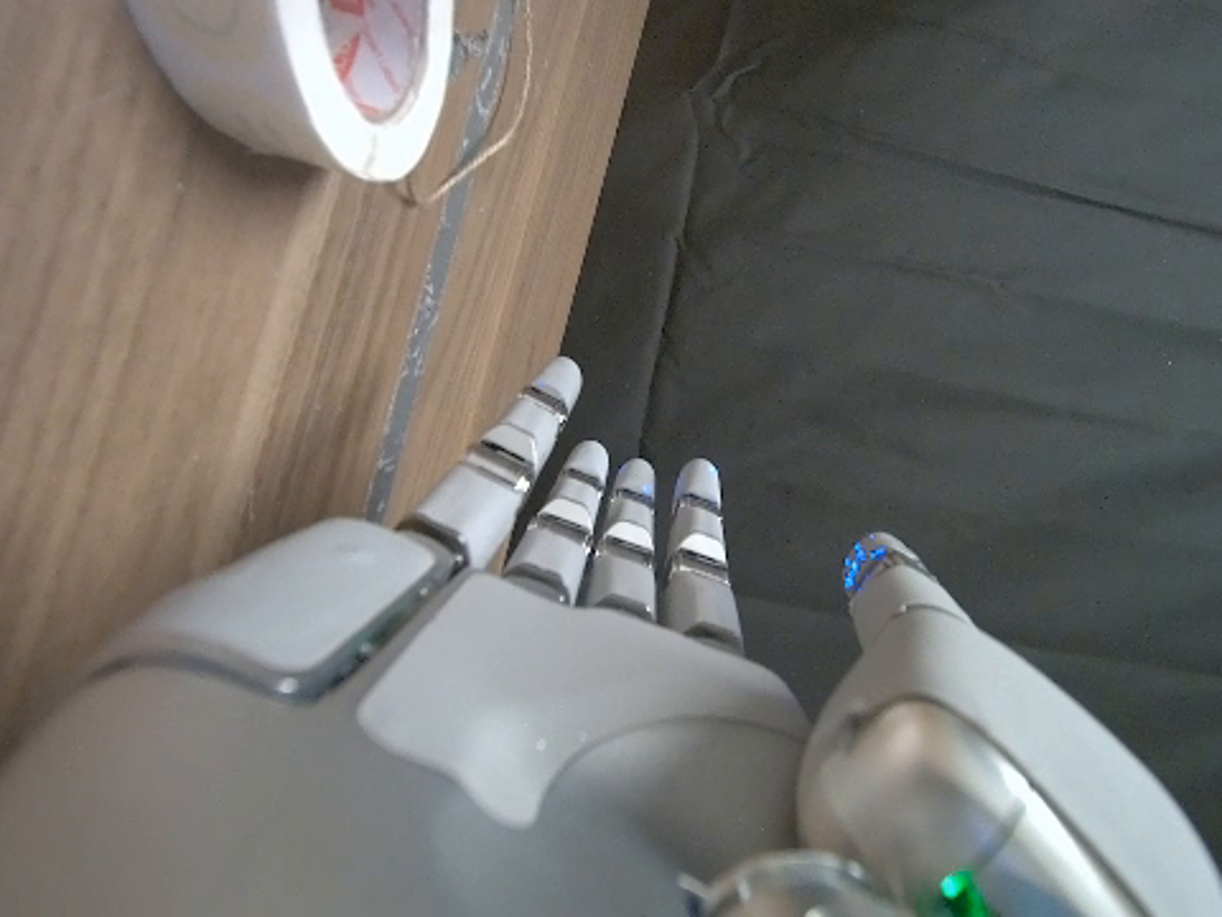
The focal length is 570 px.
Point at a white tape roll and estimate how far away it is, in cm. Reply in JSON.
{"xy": [314, 75], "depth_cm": 10.6}
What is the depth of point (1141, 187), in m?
0.51
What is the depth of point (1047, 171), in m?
0.50
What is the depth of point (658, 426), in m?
0.50
